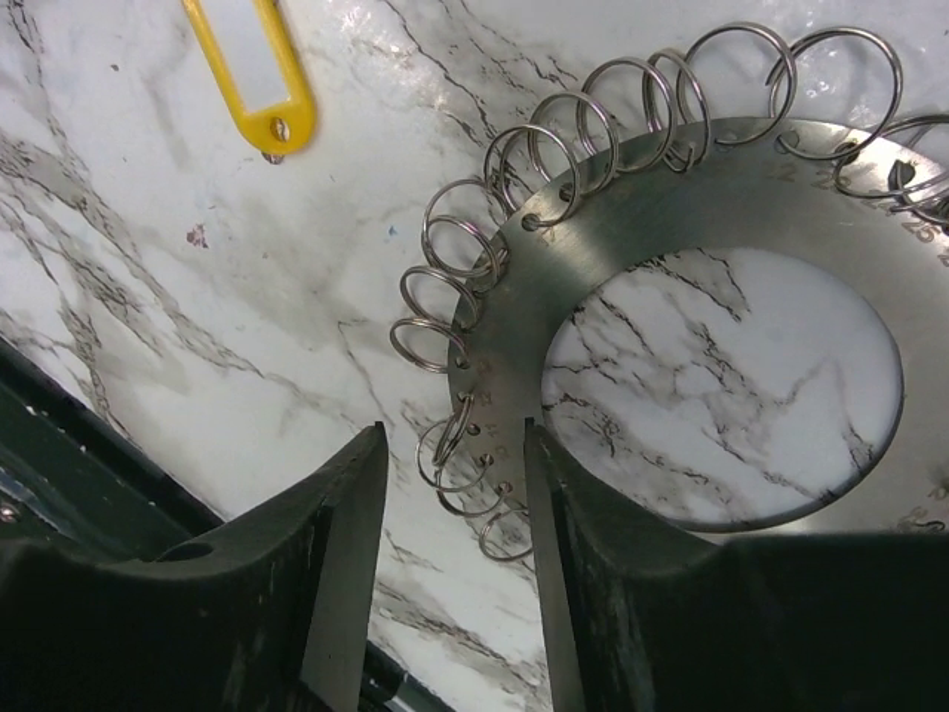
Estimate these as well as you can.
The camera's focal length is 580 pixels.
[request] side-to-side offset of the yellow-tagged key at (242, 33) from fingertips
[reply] 5.0cm left
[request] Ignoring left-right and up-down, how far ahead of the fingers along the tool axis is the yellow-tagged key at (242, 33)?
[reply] around 6.7cm
